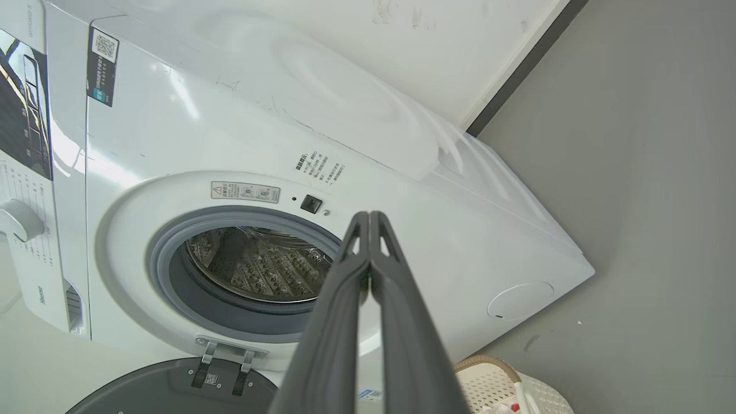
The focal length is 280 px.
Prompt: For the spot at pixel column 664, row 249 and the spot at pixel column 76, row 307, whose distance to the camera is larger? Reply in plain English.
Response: I'd go with the spot at pixel column 76, row 307.

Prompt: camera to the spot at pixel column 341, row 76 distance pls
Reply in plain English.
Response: The depth is 53.3 centimeters.

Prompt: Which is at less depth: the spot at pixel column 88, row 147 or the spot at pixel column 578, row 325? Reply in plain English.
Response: The spot at pixel column 88, row 147, by the look of it.

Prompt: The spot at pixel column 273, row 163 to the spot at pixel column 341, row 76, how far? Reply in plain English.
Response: Around 30.8 centimeters.

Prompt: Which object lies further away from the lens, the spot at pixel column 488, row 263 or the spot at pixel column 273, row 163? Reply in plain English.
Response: It would be the spot at pixel column 488, row 263.

